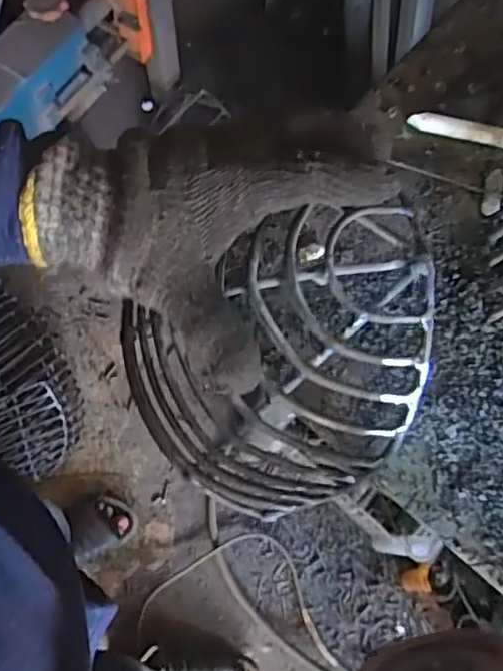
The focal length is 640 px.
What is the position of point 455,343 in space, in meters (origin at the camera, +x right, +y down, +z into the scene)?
(0.121, 0.004, 0.387)

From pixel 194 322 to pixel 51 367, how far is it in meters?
0.912

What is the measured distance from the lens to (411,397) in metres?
0.321

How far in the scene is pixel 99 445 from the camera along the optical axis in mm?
1250

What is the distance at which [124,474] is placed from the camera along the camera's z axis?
1243 mm

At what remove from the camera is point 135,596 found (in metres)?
1.166

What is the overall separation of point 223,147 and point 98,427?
101.3 cm

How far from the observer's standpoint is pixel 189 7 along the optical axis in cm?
153.4

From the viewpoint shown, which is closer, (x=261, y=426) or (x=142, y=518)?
(x=261, y=426)

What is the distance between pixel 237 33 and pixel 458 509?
1.475m

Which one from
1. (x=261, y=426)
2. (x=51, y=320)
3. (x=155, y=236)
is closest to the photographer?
(x=155, y=236)

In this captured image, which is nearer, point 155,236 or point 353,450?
point 155,236

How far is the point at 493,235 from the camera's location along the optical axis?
15.93 inches

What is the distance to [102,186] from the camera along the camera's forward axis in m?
0.313

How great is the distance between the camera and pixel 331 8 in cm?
147.3

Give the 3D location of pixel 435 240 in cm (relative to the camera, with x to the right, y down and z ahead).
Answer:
(11.6, -6.0, 40.6)

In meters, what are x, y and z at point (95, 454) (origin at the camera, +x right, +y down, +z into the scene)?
(-0.301, 0.228, 1.247)

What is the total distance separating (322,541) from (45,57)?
97.7 centimetres

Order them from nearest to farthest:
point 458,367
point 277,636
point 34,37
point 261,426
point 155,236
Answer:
point 155,236 → point 261,426 → point 458,367 → point 34,37 → point 277,636

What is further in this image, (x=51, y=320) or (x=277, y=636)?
(x=51, y=320)

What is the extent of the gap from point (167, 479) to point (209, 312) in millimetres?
977

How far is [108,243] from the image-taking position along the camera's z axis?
313 millimetres

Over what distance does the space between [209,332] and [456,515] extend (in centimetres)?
17.2
